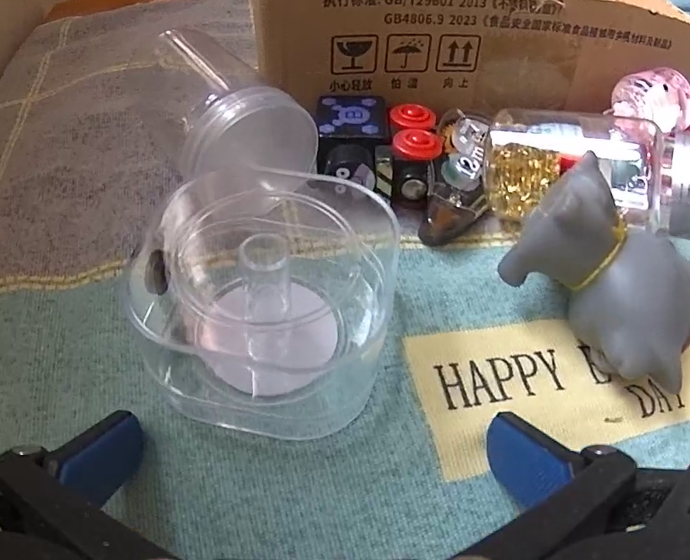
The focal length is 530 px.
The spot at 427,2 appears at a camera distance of 18.6 cm.
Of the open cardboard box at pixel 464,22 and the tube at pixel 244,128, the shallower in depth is the tube.
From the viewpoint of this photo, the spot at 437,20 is 19.3 cm away.
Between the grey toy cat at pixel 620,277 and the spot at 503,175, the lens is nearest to the grey toy cat at pixel 620,277.
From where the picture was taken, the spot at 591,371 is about 15.9 cm away.
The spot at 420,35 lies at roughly 19.7 cm from the camera.
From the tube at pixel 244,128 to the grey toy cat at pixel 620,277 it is 12.7 cm.
